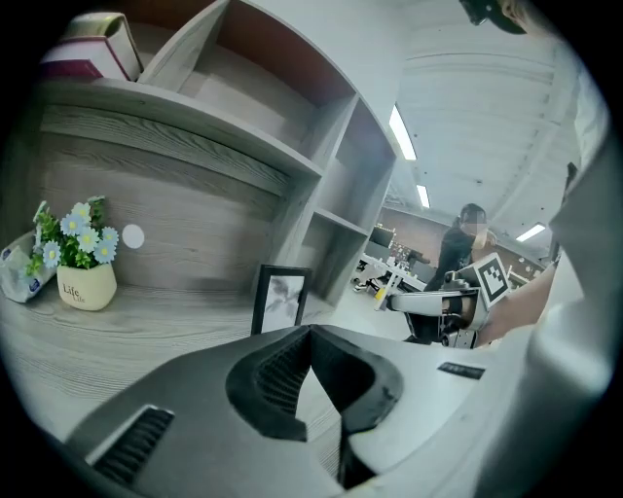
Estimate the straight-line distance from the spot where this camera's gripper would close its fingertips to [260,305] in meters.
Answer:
0.178

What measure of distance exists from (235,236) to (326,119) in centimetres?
35.8

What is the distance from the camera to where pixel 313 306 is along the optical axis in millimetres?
459

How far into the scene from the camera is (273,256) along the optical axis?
34.4 centimetres

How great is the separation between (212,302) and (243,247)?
0.508ft

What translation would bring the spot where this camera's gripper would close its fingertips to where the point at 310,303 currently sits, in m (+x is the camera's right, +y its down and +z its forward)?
(-0.013, 0.130, 0.357)

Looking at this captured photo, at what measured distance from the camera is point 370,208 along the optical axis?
1.508 ft

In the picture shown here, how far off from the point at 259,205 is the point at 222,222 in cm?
9.6

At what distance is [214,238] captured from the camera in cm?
30.1

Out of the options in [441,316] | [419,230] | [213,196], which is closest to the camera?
[441,316]

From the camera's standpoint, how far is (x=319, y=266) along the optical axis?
1.852 feet

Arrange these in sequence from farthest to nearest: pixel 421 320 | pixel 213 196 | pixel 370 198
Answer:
1. pixel 370 198
2. pixel 213 196
3. pixel 421 320

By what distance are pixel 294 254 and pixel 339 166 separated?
340mm

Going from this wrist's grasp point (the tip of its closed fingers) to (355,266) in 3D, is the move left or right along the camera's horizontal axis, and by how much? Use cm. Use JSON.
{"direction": "right", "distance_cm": 14.0}

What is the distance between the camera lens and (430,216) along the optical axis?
12.033 feet

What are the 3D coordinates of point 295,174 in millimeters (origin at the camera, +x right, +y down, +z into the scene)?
(-35, -163, 300)

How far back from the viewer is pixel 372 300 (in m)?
2.568

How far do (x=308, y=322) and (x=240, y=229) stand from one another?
0.977 feet

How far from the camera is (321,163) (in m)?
0.265

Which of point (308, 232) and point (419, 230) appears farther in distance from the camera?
point (419, 230)

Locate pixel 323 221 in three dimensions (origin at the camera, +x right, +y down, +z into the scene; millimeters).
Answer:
(41, -93, 491)

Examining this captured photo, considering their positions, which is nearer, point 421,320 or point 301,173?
point 421,320

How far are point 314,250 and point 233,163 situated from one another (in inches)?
14.32

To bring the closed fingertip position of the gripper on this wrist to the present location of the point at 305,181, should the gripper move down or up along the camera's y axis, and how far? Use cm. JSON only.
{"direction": "up", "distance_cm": 19.6}

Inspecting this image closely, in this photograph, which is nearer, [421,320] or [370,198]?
[421,320]

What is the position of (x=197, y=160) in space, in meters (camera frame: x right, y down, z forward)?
(-0.217, -0.167, 0.211)

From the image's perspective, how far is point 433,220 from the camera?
3.616 m
